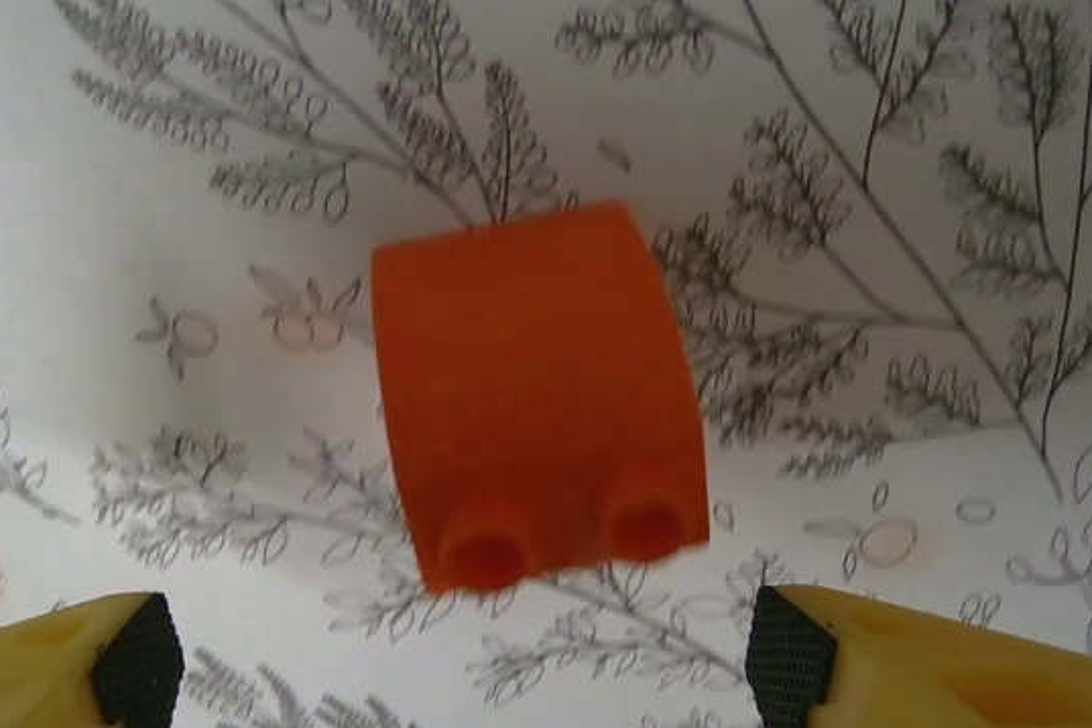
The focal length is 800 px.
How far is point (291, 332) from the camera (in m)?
0.103
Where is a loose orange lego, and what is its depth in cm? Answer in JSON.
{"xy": [541, 397], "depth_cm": 8.1}
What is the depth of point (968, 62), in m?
0.093
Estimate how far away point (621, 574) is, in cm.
12.3
